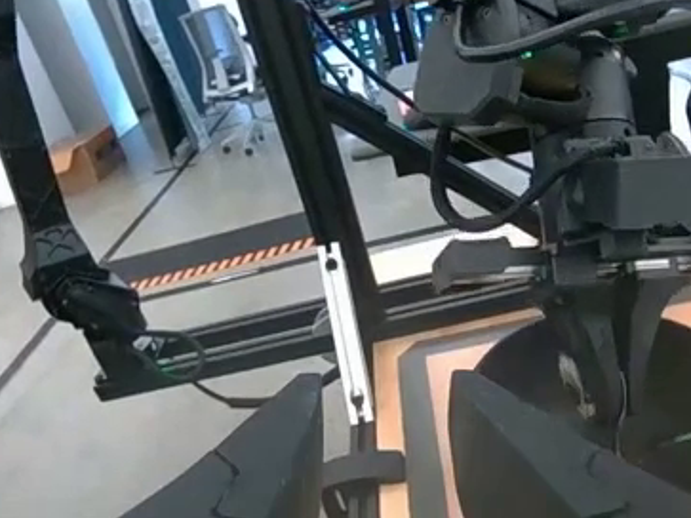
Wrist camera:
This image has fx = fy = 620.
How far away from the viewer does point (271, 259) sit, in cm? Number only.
293.0

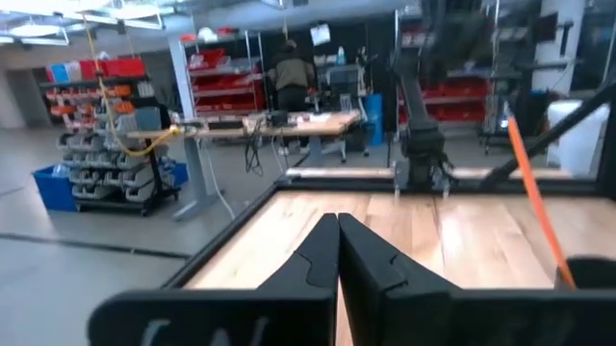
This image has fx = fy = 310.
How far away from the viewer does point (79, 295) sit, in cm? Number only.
218.7

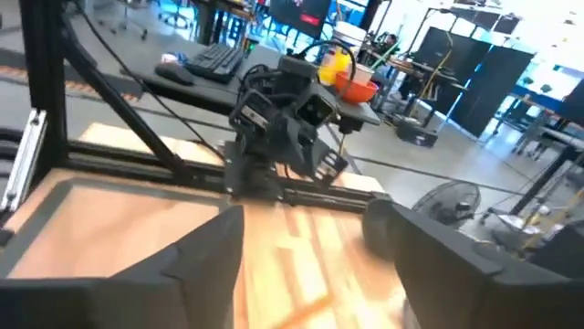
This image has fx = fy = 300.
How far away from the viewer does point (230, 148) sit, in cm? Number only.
71.1

